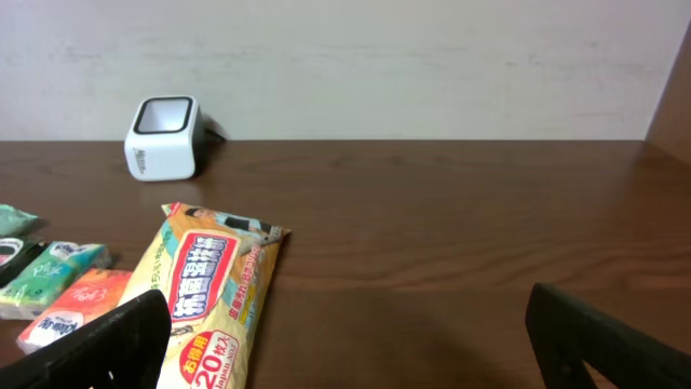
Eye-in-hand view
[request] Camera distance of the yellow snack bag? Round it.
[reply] 11 inches
